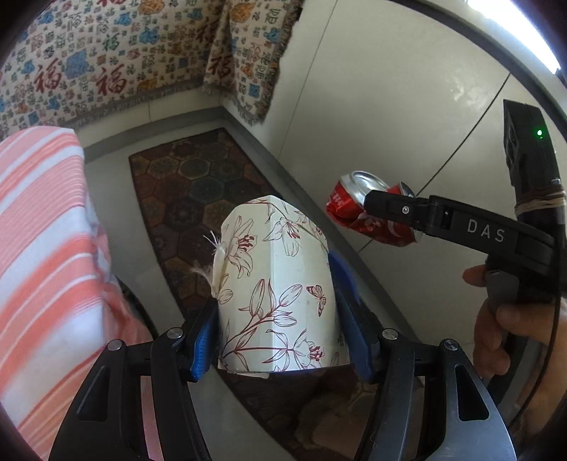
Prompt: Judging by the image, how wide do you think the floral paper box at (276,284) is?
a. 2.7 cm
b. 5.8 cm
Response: b

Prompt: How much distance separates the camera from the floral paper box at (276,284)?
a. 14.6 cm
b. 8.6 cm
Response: b

